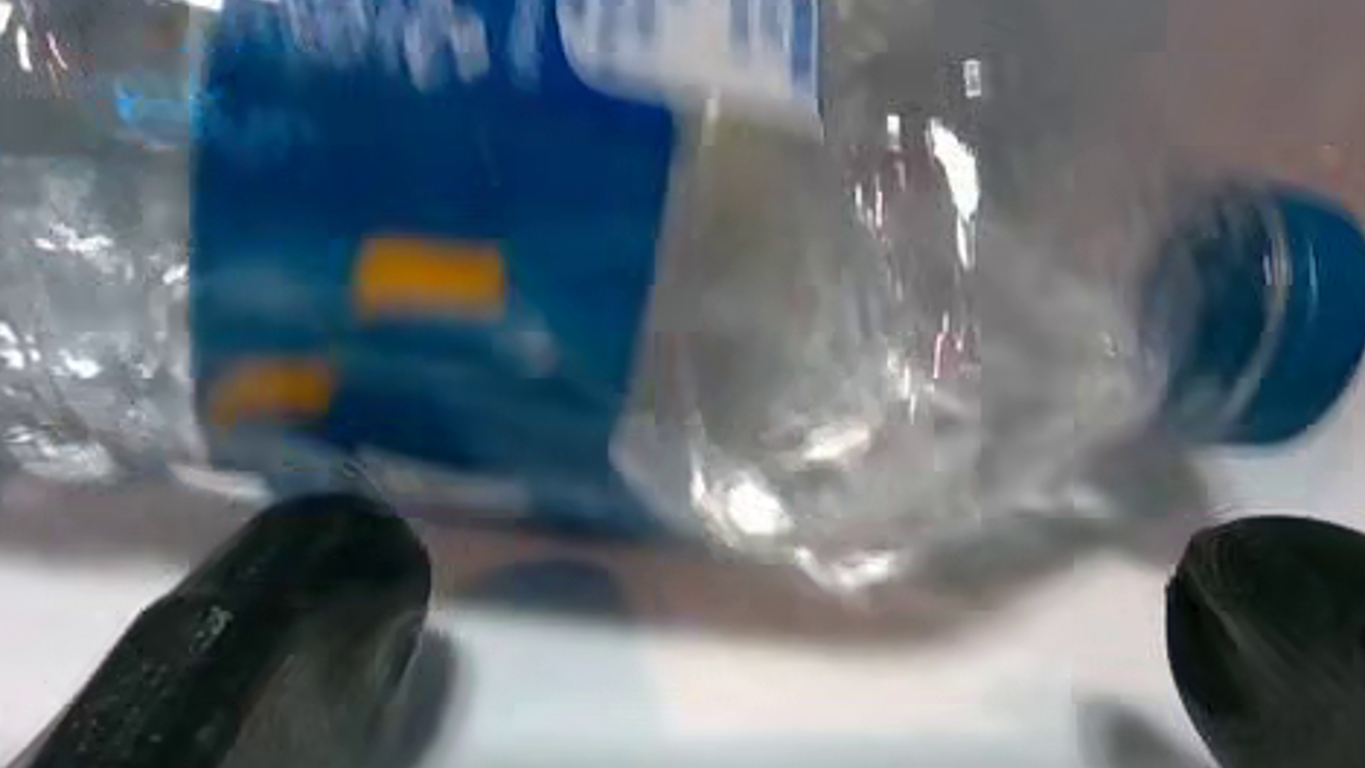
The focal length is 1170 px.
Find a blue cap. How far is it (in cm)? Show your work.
Location: (1279, 266)
Edge pixels: (1270, 187), (1270, 443)
Size in pixels = 443 - 187 = 256 px
Real size ≈ 2.6 cm
Depth = focal length · real size / size in pixels = 1170 · 2.6 / 256 = 11.9 cm
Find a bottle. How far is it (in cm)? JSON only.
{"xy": [289, 138], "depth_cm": 8.8}
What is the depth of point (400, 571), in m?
0.095
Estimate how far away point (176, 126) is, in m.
0.088
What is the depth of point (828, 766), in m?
0.116
